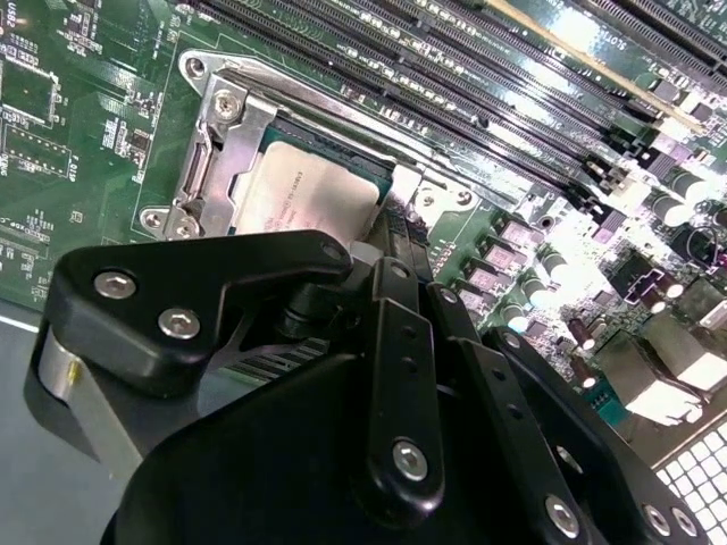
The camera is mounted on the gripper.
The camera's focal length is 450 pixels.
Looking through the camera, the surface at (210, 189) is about 14.7 centimeters away.
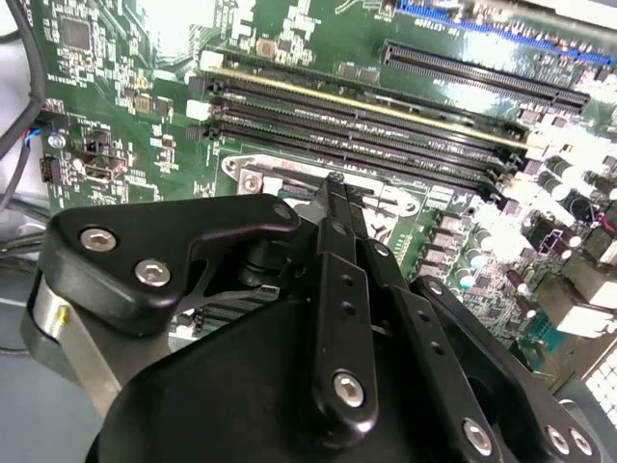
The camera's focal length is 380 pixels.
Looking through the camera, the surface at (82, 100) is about 17.9 centimeters away.
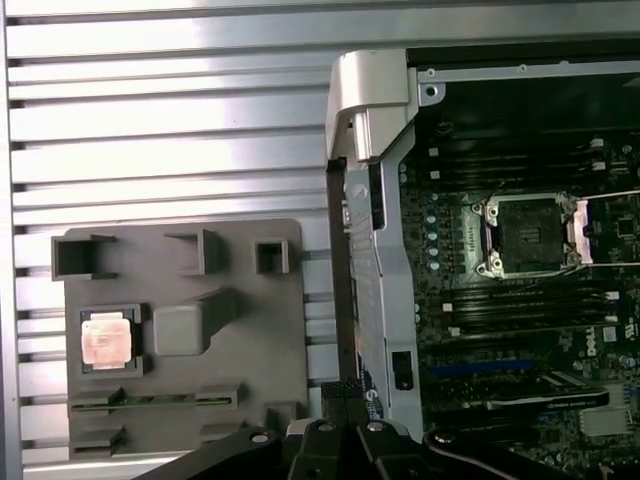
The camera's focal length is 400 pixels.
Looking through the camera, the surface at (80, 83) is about 37.5 centimeters away.
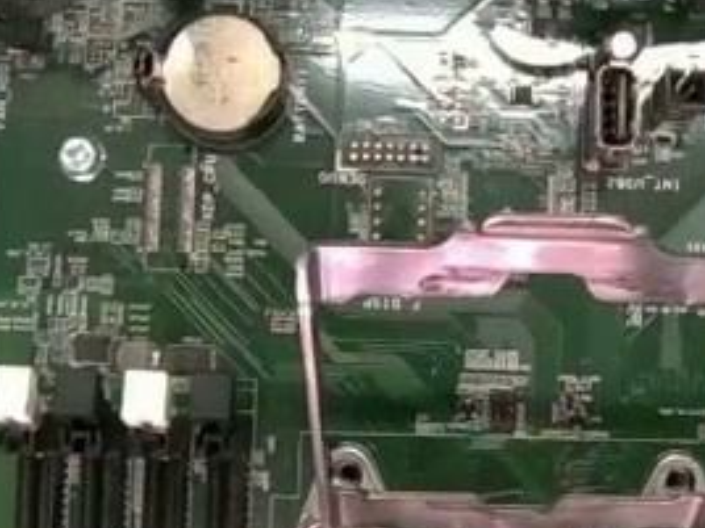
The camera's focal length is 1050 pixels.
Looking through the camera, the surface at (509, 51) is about 18.1 centimeters away.
